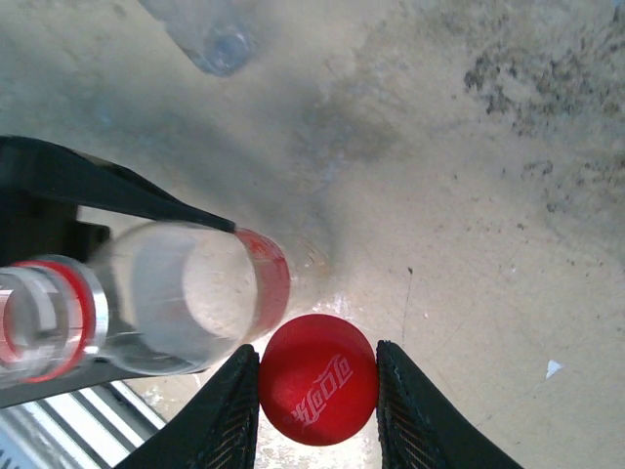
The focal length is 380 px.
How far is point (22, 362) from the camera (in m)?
0.101
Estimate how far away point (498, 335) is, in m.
0.289
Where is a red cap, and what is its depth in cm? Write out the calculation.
Location: (318, 379)
Edge pixels: (318, 314), (318, 446)
Size in pixels = 446 - 314 = 132 px
Physical size ≈ 3.1 cm
Depth = focal length × physical size / size in pixels = 380 × 3.1 / 132 = 8.9 cm
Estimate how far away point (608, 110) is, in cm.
28.6
